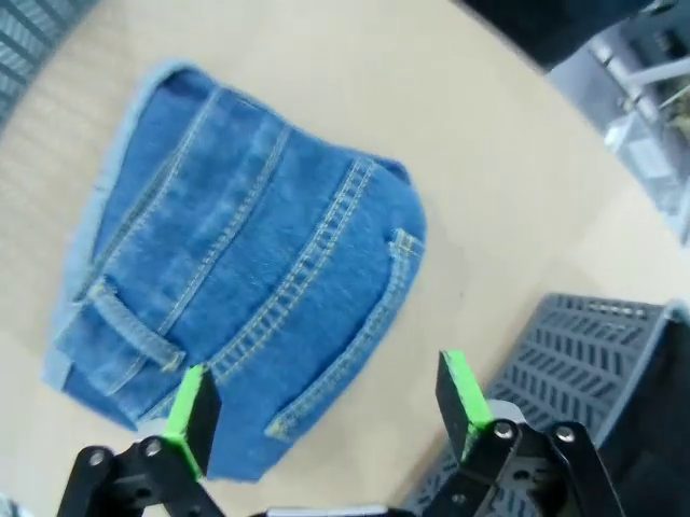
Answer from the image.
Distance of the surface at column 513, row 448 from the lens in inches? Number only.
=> 3.4
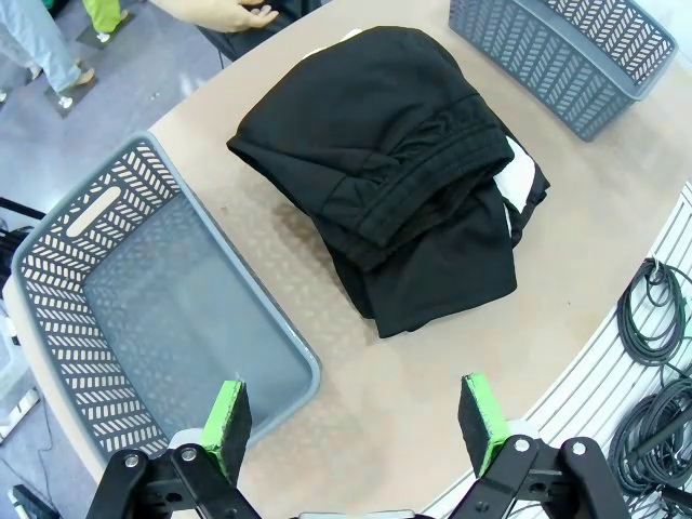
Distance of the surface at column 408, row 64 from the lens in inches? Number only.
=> 12.2
